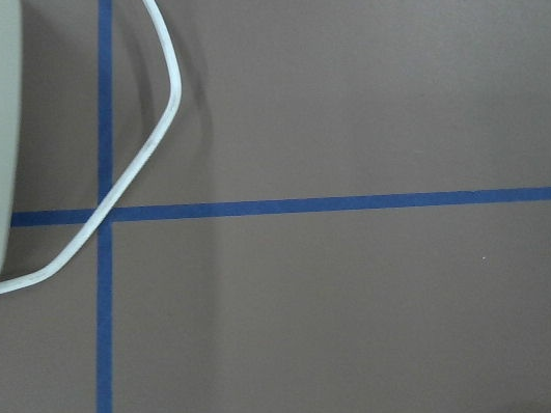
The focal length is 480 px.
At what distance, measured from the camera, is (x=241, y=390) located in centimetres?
32.5

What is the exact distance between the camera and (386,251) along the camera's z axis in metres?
0.352

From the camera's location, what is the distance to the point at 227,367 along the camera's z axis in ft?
1.069

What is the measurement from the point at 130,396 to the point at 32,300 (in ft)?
0.297

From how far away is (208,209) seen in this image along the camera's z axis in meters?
0.339

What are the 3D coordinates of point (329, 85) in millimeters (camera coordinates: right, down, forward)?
(41, -92, 364)

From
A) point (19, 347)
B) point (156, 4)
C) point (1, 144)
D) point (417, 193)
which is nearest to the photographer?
point (1, 144)

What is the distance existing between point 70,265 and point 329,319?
18.1 centimetres

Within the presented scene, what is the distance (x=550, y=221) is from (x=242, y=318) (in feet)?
0.798

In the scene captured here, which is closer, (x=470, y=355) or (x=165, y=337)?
(x=165, y=337)

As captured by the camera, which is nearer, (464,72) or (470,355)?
(470,355)

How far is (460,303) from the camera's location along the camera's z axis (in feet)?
1.161

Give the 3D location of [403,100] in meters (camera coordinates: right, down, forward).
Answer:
(0.097, -0.081, 0.370)

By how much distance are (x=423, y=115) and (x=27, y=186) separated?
0.293 m

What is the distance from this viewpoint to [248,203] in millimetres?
343

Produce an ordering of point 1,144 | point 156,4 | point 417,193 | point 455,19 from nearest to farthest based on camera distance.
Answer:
point 1,144 < point 156,4 < point 417,193 < point 455,19

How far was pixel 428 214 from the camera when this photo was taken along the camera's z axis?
14.18 inches

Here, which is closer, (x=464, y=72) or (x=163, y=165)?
(x=163, y=165)

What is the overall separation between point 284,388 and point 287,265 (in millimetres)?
82

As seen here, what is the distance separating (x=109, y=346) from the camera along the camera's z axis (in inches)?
12.50

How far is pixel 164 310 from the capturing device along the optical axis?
325 millimetres

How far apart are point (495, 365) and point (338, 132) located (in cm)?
20.1

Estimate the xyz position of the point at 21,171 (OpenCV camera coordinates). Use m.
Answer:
(-0.175, -0.024, 0.325)
